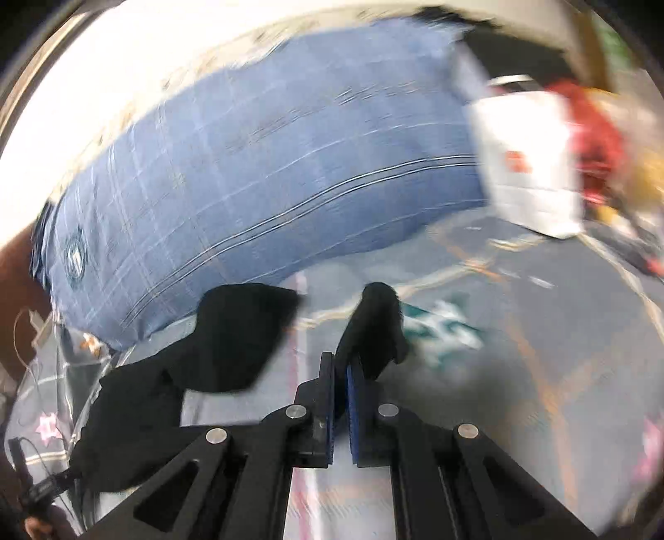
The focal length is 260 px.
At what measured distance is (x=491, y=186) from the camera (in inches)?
13.35

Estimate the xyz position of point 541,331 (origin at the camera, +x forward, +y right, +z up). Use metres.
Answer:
(0.179, 0.194, -0.036)

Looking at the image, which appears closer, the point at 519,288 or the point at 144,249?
the point at 519,288

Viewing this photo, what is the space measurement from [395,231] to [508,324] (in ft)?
0.905

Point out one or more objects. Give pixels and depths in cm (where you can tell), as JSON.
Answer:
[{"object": "pillow", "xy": [269, 166], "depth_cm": 38.5}, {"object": "pants", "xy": [373, 328]}]

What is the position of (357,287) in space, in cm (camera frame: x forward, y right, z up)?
(33.6, 3.1, 0.8)

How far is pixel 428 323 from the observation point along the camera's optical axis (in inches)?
9.55

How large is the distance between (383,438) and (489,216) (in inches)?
16.12

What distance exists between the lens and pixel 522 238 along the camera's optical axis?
27.9cm

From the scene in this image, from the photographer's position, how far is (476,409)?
6.42 inches

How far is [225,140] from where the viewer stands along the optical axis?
1.207ft

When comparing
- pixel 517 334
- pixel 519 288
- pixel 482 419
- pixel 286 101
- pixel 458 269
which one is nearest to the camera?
pixel 482 419

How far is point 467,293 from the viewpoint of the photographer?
25.0 cm

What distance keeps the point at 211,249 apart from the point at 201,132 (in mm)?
227

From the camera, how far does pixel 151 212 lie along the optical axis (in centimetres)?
39.6

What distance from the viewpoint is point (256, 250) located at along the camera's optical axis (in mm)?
433

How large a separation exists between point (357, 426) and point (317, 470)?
151 millimetres

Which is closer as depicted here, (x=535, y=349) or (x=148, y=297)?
(x=535, y=349)
